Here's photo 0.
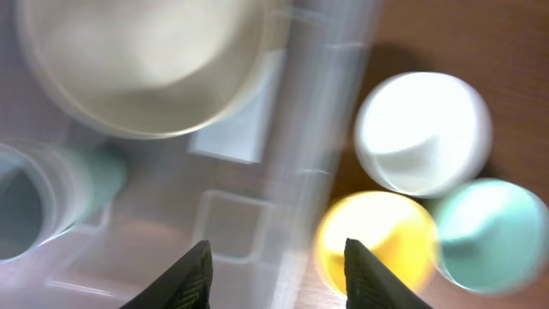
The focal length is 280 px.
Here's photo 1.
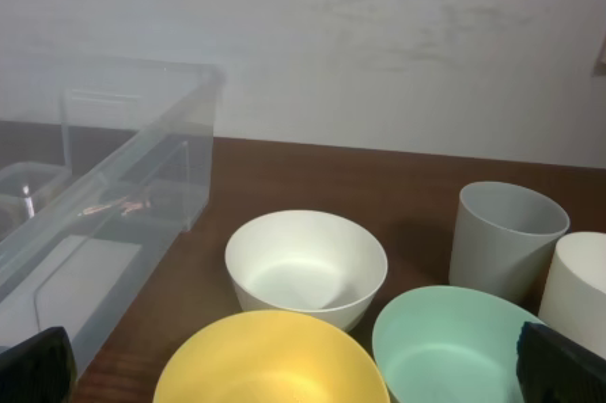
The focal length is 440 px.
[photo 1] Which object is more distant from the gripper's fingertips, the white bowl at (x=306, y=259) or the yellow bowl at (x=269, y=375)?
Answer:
white bowl
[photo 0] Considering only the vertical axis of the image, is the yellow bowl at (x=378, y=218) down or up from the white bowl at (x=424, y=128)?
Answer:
down
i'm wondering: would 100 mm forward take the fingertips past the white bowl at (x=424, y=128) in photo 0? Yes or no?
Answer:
no
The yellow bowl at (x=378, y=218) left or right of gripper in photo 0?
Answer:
right
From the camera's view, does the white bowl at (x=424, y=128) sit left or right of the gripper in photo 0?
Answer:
right
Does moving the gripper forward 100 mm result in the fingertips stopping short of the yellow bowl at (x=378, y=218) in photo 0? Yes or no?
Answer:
yes
